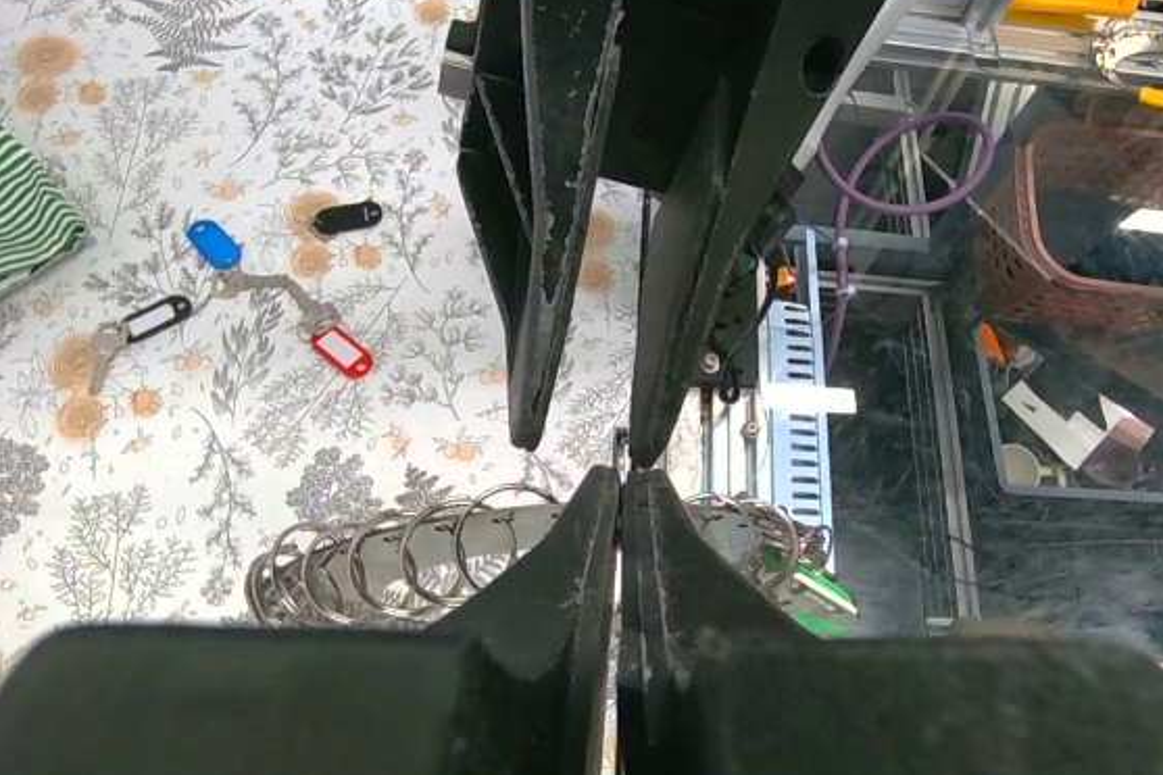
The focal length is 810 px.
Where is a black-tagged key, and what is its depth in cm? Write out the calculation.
Pixel: (336, 219)
Edge pixels: (313, 225), (382, 211)
Size in the image = √((382 - 313)² + (225 - 211)²) = 70 px
True size ≈ 5.0 cm
Depth = focal length · true size / size in the image = 810 · 5.0 / 70 = 57.9 cm
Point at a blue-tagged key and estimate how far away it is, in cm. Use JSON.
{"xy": [207, 236], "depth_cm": 56.8}
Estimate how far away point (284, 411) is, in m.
0.525
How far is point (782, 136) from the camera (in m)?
0.144
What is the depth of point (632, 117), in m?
0.181
